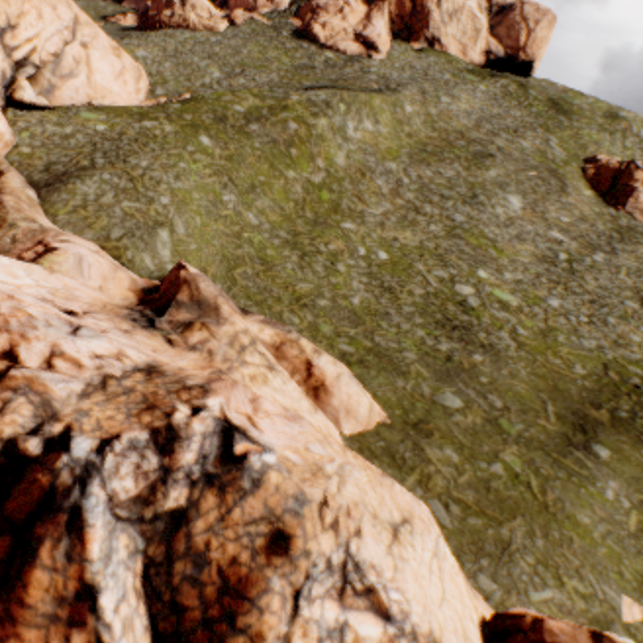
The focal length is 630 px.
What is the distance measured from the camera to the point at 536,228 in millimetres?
54480

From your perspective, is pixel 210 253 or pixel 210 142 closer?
pixel 210 253

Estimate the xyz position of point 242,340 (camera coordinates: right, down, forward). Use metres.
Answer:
(-3.35, 0.65, 25.45)

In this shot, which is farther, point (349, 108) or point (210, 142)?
point (349, 108)

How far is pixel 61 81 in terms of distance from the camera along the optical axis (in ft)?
135

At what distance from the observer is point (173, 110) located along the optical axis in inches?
1770

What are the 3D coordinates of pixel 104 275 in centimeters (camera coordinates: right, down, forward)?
(-982, -214, 2707)

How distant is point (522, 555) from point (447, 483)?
3.42m

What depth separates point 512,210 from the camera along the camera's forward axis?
55.1 meters

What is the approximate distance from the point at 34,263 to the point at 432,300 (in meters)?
24.1

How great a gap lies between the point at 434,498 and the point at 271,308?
1328 cm

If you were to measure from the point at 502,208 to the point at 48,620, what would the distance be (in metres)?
49.7

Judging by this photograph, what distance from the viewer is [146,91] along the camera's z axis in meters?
49.6

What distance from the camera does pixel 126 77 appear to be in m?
46.6

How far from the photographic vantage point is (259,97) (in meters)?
51.5

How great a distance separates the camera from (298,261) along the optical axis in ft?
127

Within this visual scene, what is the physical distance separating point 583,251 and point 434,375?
2622 centimetres

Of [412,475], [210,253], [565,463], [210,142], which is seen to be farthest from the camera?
[210,142]

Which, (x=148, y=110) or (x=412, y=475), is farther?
(x=148, y=110)

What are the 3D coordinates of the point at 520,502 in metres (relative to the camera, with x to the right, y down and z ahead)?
(7.18, 6.58, 25.58)

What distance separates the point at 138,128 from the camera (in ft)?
131

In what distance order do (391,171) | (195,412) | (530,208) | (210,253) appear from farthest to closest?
1. (530,208)
2. (391,171)
3. (210,253)
4. (195,412)

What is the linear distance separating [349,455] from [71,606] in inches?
301
